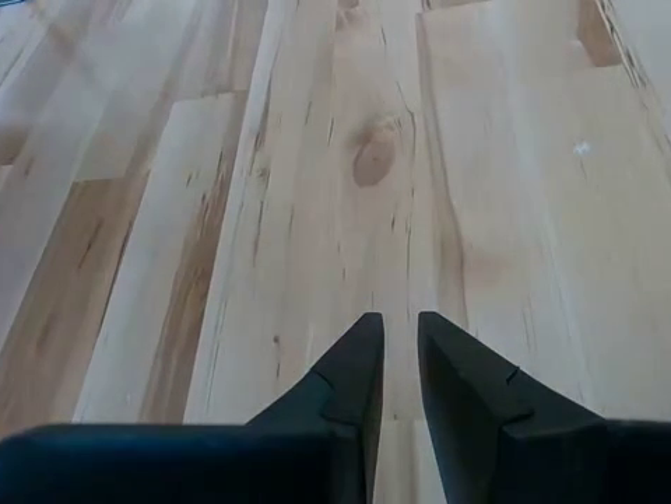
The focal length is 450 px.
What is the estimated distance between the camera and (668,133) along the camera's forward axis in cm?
16.6

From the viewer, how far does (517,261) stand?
15.5cm

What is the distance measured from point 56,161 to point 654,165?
0.920ft

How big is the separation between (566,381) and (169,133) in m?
0.21

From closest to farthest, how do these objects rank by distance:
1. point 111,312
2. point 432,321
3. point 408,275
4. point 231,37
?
point 432,321 < point 408,275 < point 111,312 < point 231,37

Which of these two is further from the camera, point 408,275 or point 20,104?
point 20,104

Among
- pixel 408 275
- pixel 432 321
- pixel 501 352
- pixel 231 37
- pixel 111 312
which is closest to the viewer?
pixel 432 321

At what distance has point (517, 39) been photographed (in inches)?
8.34

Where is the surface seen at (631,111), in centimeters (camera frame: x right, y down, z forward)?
(12.0, -5.7, 17.5)

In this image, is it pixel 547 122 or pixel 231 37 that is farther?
pixel 231 37

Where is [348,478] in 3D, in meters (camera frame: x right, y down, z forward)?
(0.001, 0.023, 0.045)

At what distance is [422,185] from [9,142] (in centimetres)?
23.9

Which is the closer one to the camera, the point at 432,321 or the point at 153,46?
the point at 432,321

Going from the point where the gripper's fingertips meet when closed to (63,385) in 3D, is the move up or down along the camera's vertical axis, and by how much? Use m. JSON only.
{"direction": "down", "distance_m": 0.030}

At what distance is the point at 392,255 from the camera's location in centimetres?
16.9

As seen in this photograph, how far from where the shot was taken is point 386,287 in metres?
0.16

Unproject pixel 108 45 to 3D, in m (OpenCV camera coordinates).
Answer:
(-0.145, -0.132, 0.299)

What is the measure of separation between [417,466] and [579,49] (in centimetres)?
19.1

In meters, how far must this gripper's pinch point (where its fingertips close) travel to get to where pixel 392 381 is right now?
0.04

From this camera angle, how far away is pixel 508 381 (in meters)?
0.07

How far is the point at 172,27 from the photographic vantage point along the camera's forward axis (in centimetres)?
29.2

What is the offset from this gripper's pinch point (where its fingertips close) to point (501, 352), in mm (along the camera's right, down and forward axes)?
(36, 12, 33)

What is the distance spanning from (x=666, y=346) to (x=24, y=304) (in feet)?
0.80

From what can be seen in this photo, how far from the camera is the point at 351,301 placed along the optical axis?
0.536 feet

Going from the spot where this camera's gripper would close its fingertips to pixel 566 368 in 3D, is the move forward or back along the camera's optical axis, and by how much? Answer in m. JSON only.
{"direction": "forward", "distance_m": 0.025}

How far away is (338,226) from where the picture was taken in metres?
0.18

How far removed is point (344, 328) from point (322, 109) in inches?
4.44
